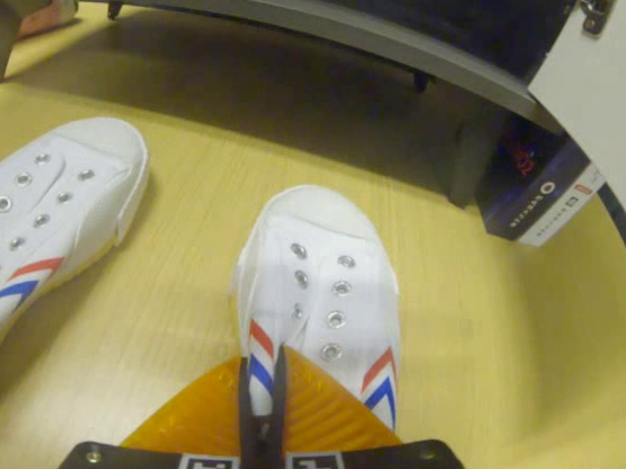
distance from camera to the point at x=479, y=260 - 24 cm
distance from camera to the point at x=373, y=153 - 27 cm
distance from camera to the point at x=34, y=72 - 20 cm
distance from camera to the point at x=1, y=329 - 8 cm
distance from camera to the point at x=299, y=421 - 10 cm
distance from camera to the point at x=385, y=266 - 17 cm
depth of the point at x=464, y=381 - 17 cm
